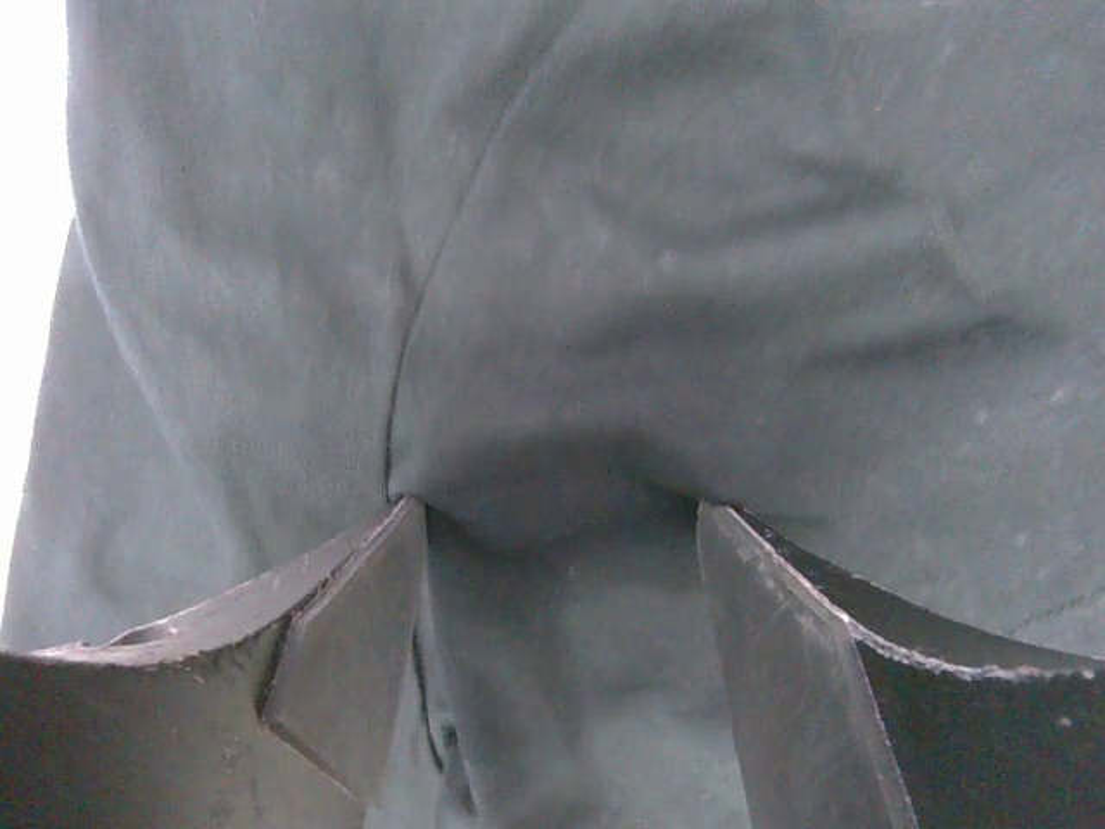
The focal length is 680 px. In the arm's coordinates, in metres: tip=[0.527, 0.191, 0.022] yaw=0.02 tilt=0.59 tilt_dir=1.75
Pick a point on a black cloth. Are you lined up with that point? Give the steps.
Black cloth: pixel (561, 272)
Where the gripper would land: (561, 502)
Error right in the picture ≈ 0.001 m
Error up in the picture ≈ 0.051 m
Picture right, in the arm's axes = (cos(yaw), sin(yaw)) = (cos(0.02), sin(0.02)) = (1.000, 0.020)
Picture up, in the arm's axes = (-sin(yaw), cos(yaw)) = (-0.020, 1.000)
Move = error right × picture right + error up × picture up = 0.001 × (1.000, 0.020) + 0.051 × (-0.020, 1.000) = (0.000, 0.051) m
New position = tip + move = (0.527, 0.191) + (0.000, 0.051) = (0.527, 0.242) m
Length of the move = √(0.000² + 0.051²) = 0.051 m
Lined up (within 0.02 m)? 0.051 ≥ 0.02, so no
